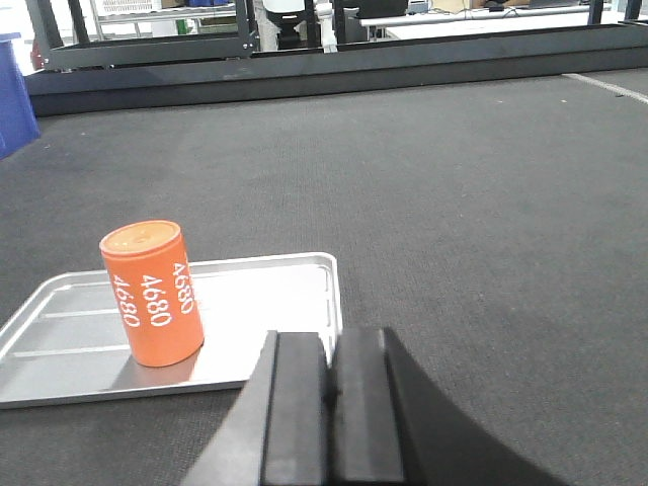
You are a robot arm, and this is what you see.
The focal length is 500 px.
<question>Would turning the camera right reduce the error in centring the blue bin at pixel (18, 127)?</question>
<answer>no</answer>
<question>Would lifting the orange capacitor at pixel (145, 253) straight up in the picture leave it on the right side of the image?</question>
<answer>no</answer>
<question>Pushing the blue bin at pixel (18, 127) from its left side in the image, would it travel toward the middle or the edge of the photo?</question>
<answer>the middle</answer>
